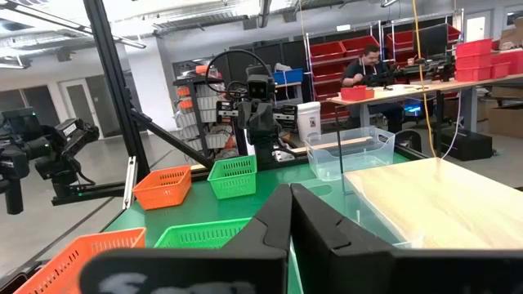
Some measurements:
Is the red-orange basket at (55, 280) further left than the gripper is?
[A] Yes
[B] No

[A] Yes

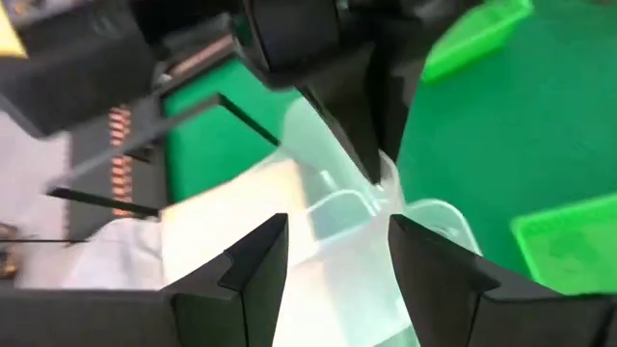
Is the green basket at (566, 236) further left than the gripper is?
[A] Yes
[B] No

[B] No

